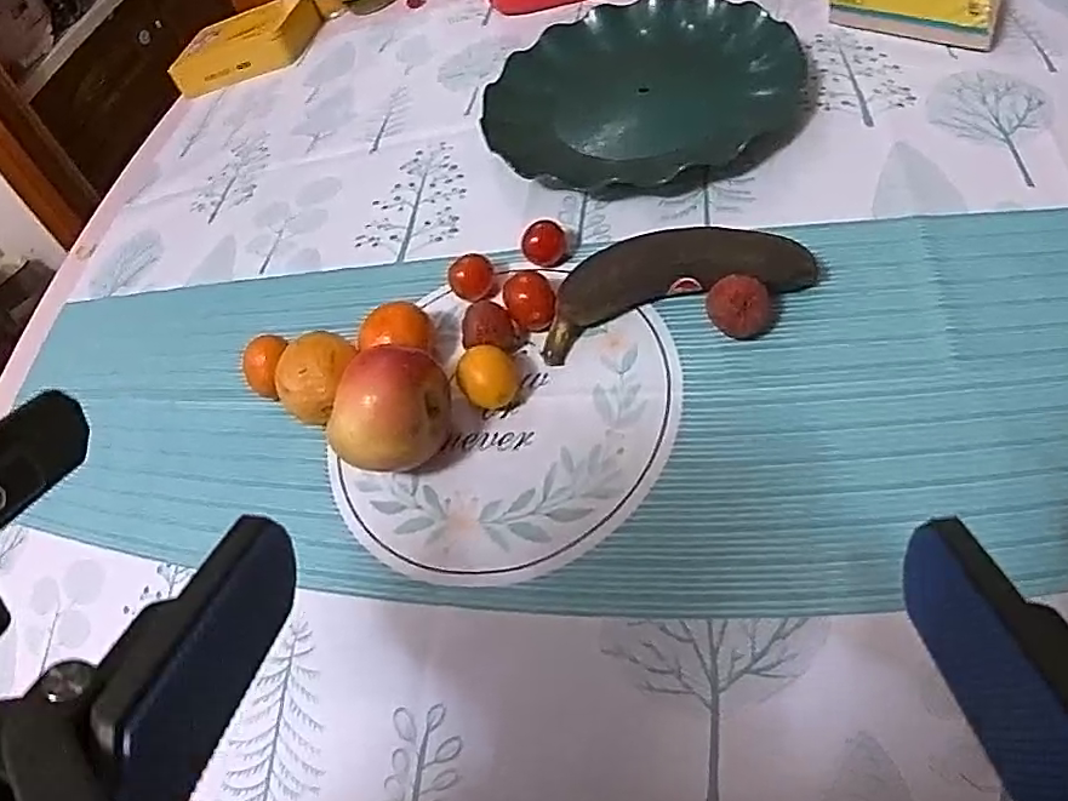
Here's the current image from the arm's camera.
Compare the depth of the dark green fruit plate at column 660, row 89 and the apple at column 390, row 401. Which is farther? dark green fruit plate
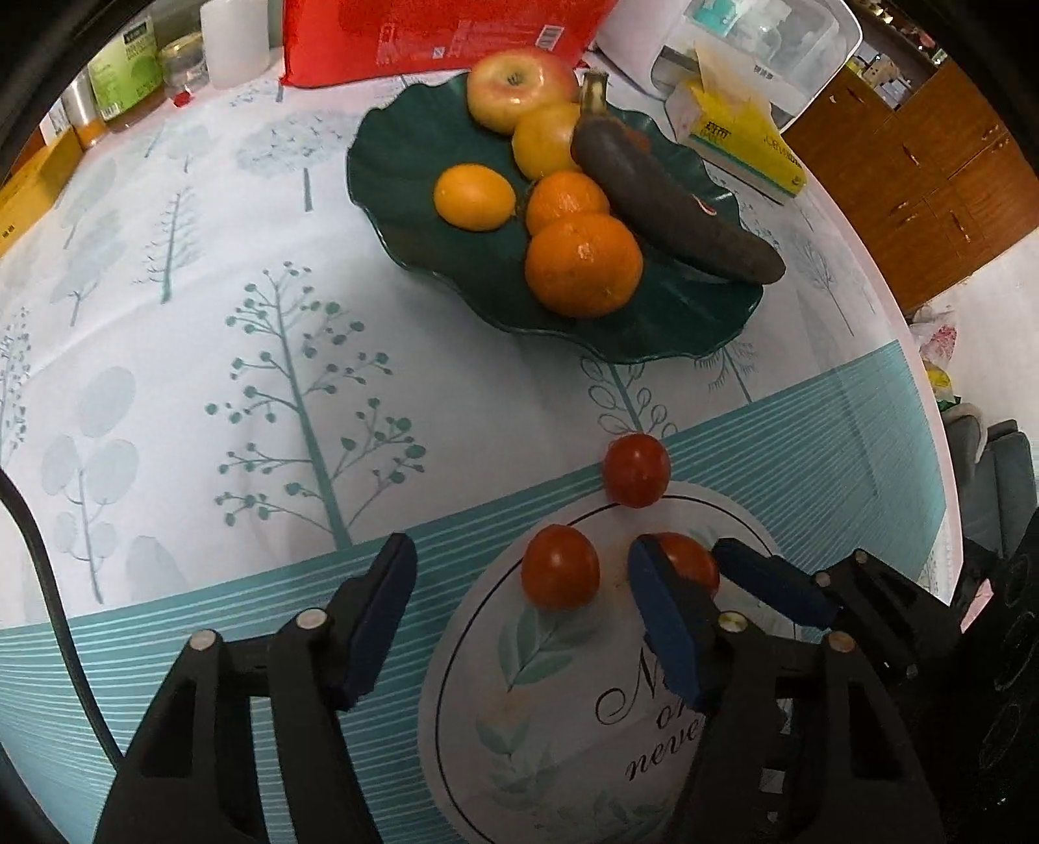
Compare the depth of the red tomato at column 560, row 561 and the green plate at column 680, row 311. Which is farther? green plate
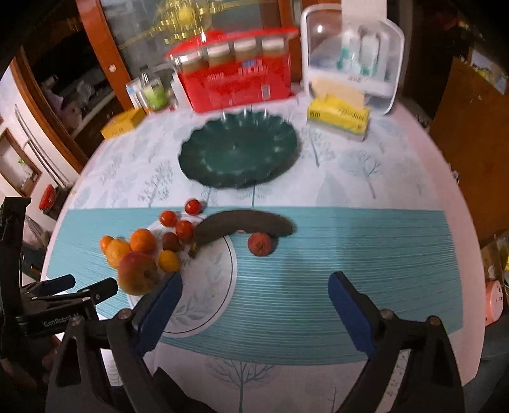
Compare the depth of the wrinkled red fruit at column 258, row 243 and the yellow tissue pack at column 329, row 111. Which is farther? yellow tissue pack
